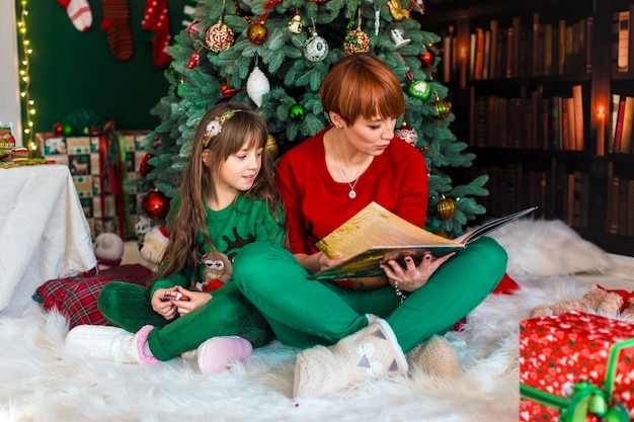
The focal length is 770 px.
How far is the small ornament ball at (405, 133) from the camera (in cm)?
241.2
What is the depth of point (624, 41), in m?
3.035
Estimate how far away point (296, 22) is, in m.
2.328
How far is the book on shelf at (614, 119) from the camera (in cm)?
311.1
